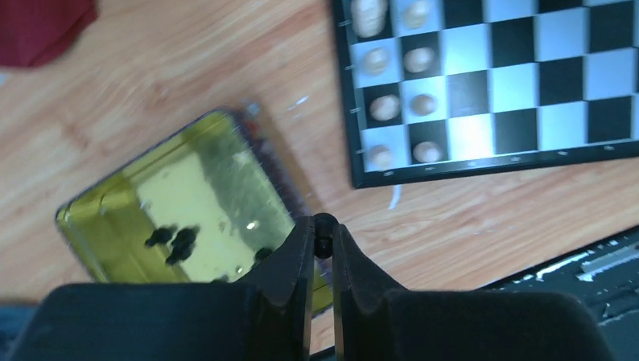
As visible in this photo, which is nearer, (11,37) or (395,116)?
(395,116)

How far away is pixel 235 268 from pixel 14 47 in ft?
0.86

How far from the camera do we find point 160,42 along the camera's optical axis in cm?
29.0

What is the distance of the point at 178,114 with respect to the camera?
300 millimetres

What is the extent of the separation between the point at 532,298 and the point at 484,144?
25.1 cm

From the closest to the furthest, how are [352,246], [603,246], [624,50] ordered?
1. [352,246]
2. [624,50]
3. [603,246]

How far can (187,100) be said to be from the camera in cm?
29.6

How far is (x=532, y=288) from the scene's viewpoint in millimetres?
289

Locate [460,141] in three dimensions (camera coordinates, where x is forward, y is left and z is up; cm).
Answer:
(26.0, -10.7, 3.0)

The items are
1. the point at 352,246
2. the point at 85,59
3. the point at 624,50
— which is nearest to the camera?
the point at 352,246

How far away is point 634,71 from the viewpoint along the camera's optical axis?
236 millimetres

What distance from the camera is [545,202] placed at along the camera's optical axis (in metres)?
0.28

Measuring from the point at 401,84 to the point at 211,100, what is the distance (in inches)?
6.14

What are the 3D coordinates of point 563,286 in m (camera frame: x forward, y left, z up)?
(0.286, -0.206, -0.090)

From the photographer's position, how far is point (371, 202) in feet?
0.96

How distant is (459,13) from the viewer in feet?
0.80

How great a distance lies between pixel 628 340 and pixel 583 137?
0.608 feet

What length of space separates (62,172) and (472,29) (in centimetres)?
36.9

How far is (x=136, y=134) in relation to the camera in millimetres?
308

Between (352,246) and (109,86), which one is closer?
(352,246)

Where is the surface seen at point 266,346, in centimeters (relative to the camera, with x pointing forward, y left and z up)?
(4.6, 0.7, -2.2)

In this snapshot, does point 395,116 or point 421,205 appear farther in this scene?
point 421,205

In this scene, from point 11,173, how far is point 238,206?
0.22 m
